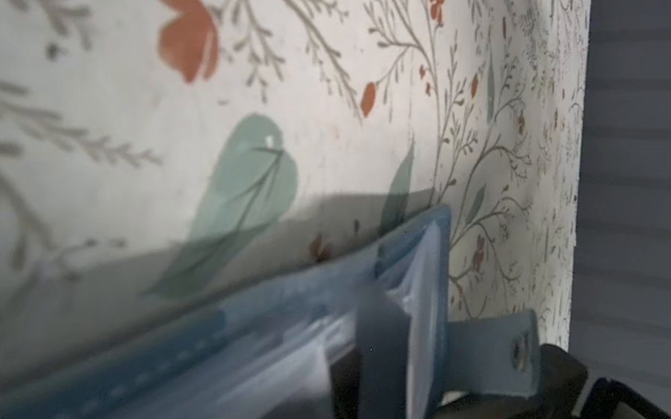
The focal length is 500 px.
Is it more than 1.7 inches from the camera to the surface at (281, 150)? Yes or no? Yes.
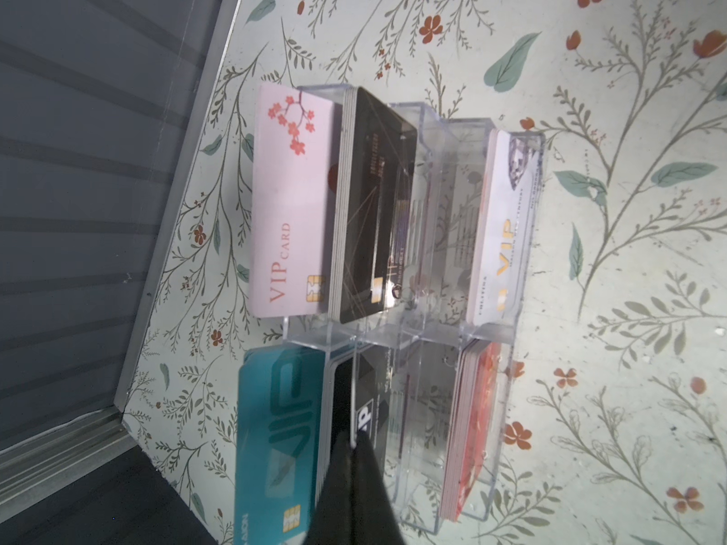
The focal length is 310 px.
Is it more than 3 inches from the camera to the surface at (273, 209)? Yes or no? Yes.
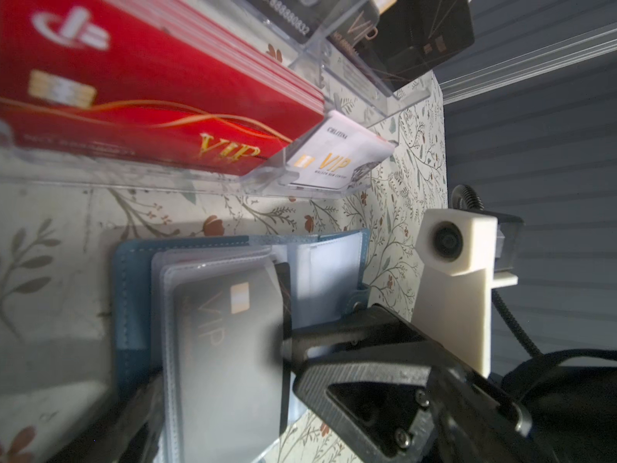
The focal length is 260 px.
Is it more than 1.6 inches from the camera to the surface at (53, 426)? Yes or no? Yes.
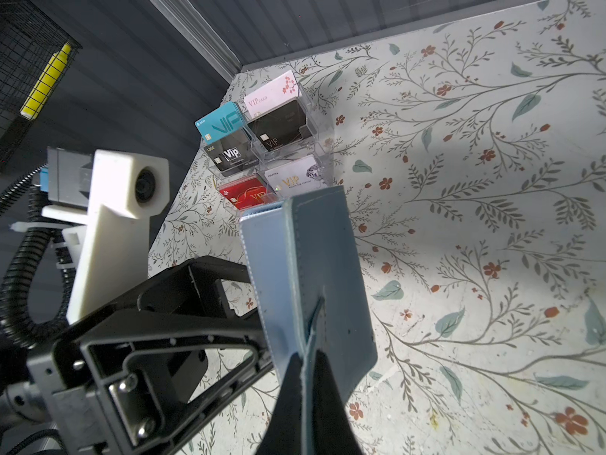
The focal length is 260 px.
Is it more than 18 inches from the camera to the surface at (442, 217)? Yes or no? No.
